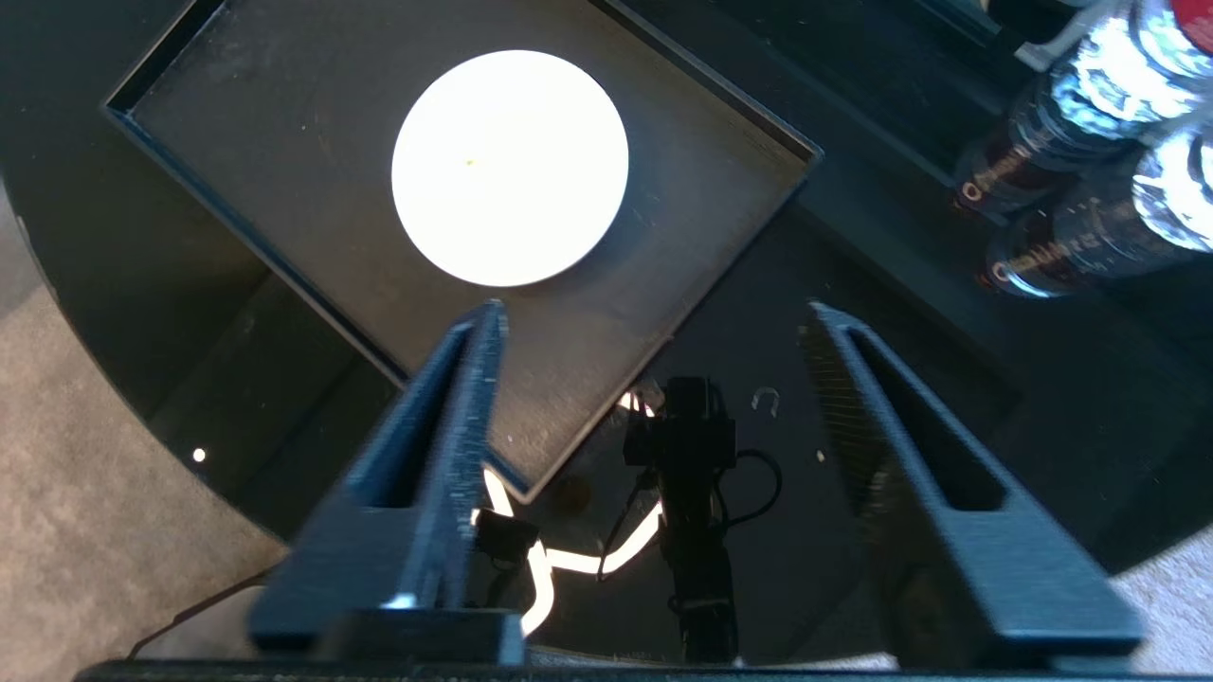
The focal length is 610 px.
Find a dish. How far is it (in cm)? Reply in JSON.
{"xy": [511, 169], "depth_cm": 32.3}
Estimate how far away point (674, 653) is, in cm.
33.1
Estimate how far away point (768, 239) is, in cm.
34.9
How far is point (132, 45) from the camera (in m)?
0.401
